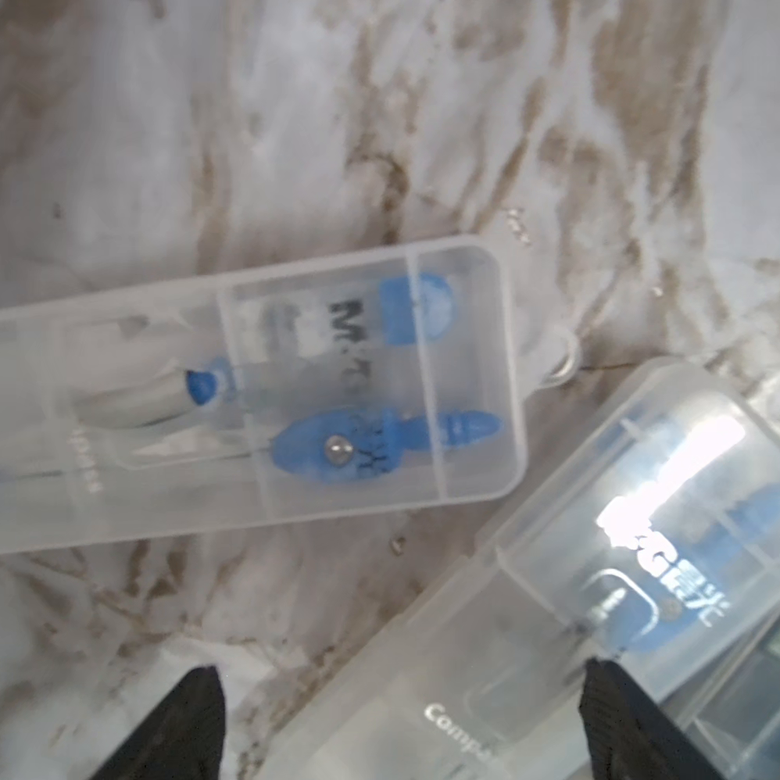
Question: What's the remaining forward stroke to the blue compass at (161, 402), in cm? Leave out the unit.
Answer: 2.8

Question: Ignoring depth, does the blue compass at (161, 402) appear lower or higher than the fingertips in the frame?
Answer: higher

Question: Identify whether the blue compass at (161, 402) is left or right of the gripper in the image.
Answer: left

